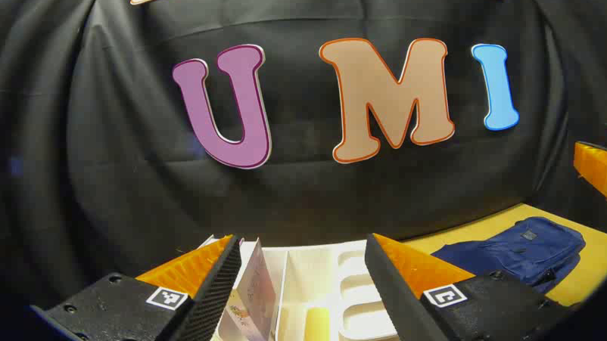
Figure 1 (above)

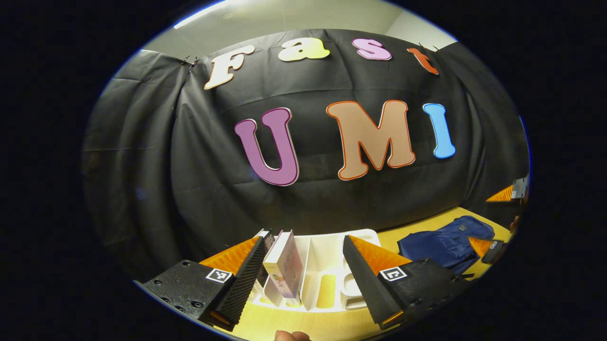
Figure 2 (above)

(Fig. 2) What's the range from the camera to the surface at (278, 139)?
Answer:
500 millimetres
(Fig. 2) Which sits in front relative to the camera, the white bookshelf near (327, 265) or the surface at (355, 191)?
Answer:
the white bookshelf near (327, 265)
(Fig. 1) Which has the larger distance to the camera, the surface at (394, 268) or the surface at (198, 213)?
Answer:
the surface at (198, 213)
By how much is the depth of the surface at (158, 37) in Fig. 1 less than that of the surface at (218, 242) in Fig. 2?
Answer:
76 millimetres
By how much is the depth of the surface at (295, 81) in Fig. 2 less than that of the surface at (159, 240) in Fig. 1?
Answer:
83 millimetres
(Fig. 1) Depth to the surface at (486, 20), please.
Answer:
458 millimetres
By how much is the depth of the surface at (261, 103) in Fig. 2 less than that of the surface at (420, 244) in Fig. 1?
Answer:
79 millimetres
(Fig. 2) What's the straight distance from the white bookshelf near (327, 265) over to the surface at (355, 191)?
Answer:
314 millimetres
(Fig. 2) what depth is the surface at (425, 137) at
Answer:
485 millimetres
